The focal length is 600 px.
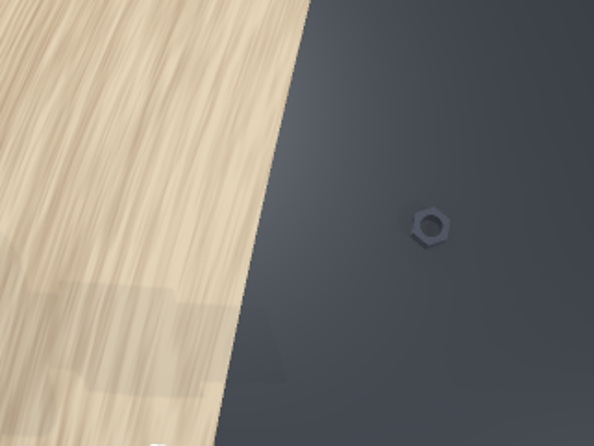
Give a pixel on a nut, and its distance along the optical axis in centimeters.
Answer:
(437, 221), 21.5 centimeters

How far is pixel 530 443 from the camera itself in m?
0.19

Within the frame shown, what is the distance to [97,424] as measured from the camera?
20.3 centimetres

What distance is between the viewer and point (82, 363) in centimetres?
21.0

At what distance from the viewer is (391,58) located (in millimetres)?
239

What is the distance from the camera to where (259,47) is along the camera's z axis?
0.24 m

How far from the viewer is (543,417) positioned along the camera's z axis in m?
0.20

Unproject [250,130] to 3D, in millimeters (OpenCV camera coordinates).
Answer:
(-18, -36, 233)

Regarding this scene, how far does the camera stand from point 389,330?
20.8 cm

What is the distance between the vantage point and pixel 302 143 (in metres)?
0.23
